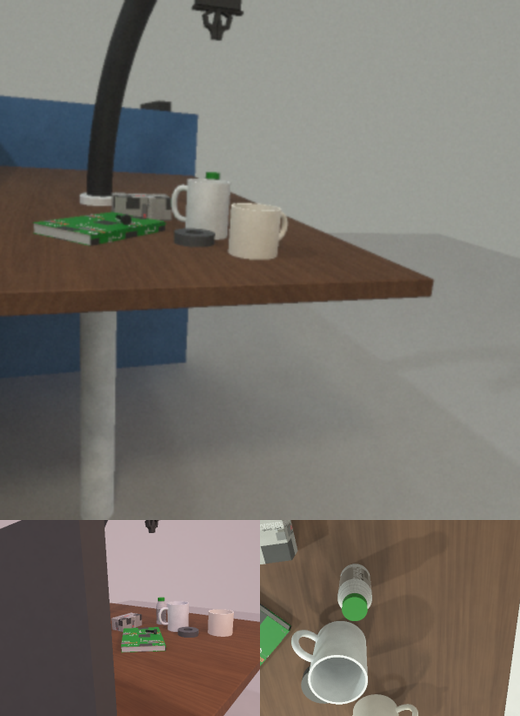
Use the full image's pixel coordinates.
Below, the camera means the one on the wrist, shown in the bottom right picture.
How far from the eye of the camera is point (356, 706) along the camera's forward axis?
578mm

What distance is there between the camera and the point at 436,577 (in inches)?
19.96

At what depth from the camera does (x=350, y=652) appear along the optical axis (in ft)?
1.450

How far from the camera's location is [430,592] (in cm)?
51.6

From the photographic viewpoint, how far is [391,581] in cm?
50.3

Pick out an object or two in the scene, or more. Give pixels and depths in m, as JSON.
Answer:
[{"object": "mug", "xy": [336, 672], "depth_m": 0.528}, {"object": "bottle", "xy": [355, 591], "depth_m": 0.405}]

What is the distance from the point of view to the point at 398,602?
51.8cm
